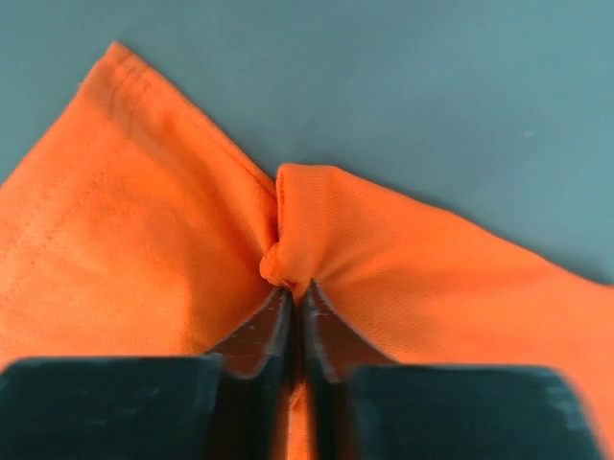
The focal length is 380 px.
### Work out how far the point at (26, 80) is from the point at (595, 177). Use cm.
Approx. 22.4 cm

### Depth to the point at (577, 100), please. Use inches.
Approx. 6.0 in

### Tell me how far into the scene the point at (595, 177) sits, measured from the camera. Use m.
Approx. 0.170 m

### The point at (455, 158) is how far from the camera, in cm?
Approx. 15.1 cm

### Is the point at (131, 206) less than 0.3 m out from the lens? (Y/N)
Y

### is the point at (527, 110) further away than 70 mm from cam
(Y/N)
Y

